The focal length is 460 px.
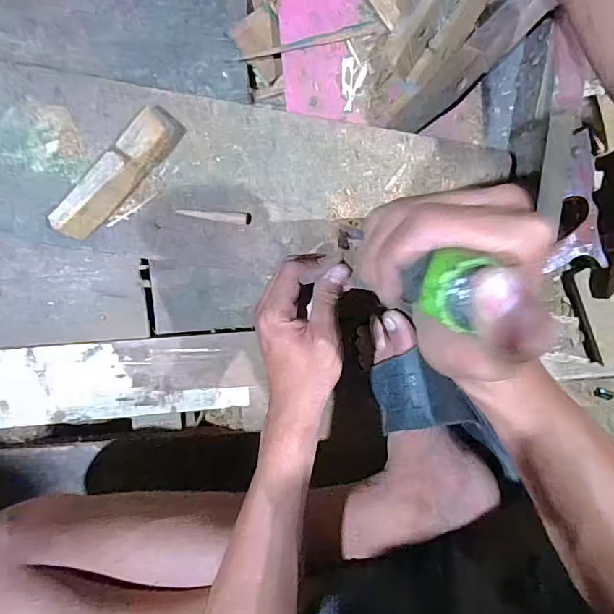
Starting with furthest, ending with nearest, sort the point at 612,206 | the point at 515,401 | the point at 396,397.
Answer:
1. the point at 612,206
2. the point at 396,397
3. the point at 515,401

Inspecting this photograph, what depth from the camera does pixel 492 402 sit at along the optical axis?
22.2 cm

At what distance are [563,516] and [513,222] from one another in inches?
6.21

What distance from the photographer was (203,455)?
54.8 centimetres

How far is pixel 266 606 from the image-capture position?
0.314 meters

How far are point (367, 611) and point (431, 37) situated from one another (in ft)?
1.733

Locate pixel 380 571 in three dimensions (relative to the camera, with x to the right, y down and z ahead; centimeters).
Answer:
(6.6, 23.9, 41.7)

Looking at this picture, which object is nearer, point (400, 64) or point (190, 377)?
point (400, 64)

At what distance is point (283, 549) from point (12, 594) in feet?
0.652

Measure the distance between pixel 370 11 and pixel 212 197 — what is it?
0.835 ft

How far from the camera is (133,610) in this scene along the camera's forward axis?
349mm

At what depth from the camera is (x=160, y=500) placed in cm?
38.8

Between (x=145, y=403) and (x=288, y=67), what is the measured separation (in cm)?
38.9

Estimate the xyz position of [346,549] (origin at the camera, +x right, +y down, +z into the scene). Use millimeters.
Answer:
(35, 213, 406)

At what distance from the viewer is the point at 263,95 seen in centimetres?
49.6

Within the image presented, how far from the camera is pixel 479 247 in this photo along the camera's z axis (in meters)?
0.171

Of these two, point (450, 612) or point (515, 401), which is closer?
point (515, 401)

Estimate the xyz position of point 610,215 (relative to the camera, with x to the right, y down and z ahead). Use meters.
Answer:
(0.329, -0.100, 0.489)

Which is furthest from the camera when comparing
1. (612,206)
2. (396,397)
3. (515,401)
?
(612,206)

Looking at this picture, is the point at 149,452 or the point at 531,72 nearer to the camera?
the point at 531,72

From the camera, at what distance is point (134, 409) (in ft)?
1.702

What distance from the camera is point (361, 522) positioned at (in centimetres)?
41.0

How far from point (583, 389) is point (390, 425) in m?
0.272
